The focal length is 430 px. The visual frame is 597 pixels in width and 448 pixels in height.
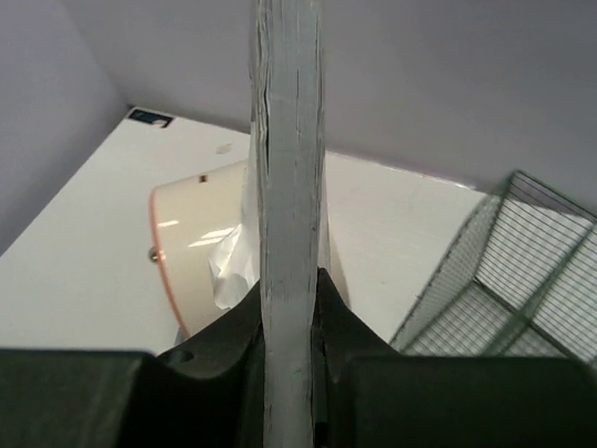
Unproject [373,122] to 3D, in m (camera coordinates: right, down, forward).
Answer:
(0.125, -0.169, 0.721)

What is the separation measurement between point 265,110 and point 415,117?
0.633 metres

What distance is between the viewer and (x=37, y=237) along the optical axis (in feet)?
2.654

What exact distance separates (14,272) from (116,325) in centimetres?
24.5

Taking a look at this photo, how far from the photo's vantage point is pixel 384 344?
3.21 inches

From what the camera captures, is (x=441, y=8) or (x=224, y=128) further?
(x=224, y=128)

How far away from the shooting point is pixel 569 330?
561 millimetres

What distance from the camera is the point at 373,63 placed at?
2.068ft

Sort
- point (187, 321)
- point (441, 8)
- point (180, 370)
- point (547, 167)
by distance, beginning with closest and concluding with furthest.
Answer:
point (180, 370) → point (187, 321) → point (441, 8) → point (547, 167)

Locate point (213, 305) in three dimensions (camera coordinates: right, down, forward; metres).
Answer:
(-0.082, 0.080, 0.425)

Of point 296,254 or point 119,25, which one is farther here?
point 119,25

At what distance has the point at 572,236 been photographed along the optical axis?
0.641 meters

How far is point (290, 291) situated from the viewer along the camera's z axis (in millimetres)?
93

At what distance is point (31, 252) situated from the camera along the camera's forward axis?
79.1cm

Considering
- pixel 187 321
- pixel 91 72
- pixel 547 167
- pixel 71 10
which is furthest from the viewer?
pixel 91 72

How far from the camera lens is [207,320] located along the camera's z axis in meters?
0.426

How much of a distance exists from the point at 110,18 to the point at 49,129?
0.812 feet

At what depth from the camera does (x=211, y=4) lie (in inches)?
26.63

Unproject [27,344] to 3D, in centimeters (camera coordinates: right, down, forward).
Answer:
(-42.4, 18.9, 68.5)

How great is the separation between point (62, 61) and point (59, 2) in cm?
10.2

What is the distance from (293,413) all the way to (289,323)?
0.019 m

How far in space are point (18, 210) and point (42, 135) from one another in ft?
0.501

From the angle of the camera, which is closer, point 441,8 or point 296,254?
point 296,254
